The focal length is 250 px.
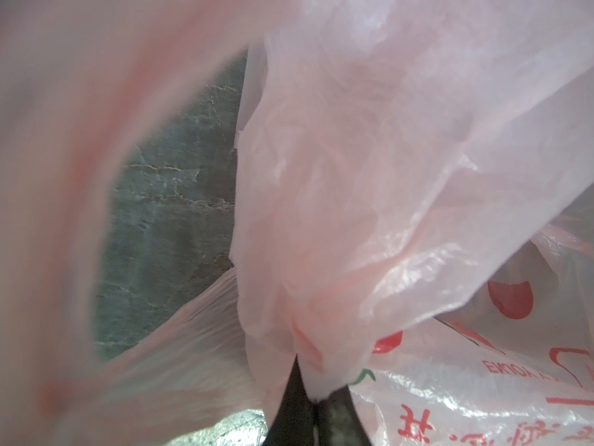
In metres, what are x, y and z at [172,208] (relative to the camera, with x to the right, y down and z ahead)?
(-0.058, -0.007, 0.122)

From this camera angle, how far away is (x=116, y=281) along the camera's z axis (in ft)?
0.371

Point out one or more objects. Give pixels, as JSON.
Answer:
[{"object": "crinkly pink bag", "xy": [385, 154]}]

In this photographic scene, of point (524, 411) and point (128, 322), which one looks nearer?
point (524, 411)

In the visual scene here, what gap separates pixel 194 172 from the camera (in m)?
0.126

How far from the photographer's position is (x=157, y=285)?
11.8 cm

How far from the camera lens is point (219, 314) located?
12.6cm

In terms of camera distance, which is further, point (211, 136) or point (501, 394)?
point (211, 136)

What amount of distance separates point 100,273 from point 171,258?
26 mm

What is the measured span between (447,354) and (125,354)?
12.7cm

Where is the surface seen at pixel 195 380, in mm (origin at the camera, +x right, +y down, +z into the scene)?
(-46, 67, 121)

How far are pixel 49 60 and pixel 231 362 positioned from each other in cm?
14.4

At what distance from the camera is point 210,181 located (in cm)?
12.8

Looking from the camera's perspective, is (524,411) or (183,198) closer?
(524,411)

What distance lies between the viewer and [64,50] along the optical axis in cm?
11.0

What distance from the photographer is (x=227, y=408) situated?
0.407 ft

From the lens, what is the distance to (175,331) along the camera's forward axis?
119 mm

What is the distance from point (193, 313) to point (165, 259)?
0.027 m
